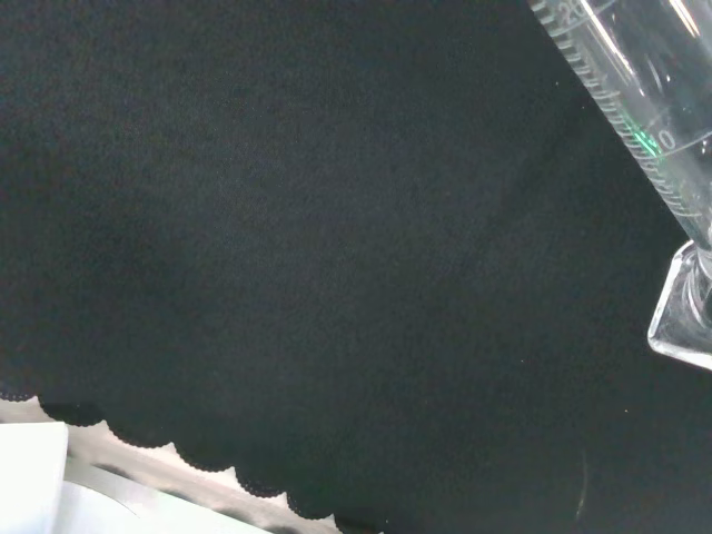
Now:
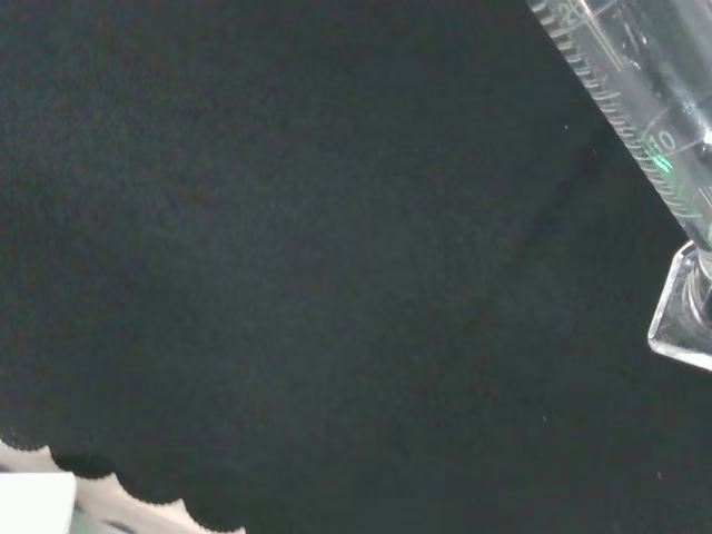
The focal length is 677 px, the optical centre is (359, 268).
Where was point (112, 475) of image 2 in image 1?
[103, 422]
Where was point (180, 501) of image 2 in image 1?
[171, 444]
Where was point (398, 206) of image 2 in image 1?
[388, 162]
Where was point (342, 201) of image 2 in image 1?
[331, 157]
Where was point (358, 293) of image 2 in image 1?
[346, 247]
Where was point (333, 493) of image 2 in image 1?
[319, 434]
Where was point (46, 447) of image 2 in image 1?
[34, 397]
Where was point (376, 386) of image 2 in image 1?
[362, 335]
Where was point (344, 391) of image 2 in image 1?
[331, 340]
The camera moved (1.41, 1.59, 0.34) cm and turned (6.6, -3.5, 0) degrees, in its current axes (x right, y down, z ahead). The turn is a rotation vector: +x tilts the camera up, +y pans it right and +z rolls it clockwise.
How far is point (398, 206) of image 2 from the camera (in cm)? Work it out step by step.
Same point in image 1: (388, 162)
Lens distortion: small
Without the rotation = (388, 162) rotated by (-6.6, 3.5, 0) degrees = (429, 241)
Shift in y = 241 - 206 = 35 px
Pixels from centre = 241 - 268 = -27 px
Depth = (focal length * move down - pixels from centre * move ahead) / shift = (677 * 1.59 - (-27) * 0.34) / 35 = (1076.43 - (-9.18)) / 35 = 1085.61 / 35 = 31.0 cm
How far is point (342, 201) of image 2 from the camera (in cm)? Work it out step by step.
Same point in image 1: (331, 157)
Lens distortion: small
Without the rotation = (331, 157) rotated by (-6.6, 3.5, 0) degrees = (373, 236)
Shift in y = 236 - 201 = 35 px
Pixels from centre = 236 - 268 = -32 px
Depth = (focal length * move down - pixels from centre * move ahead) / shift = (677 * 1.59 - (-32) * 0.34) / 35 = (1076.43 - (-10.88)) / 35 = 1087.31 / 35 = 31.1 cm
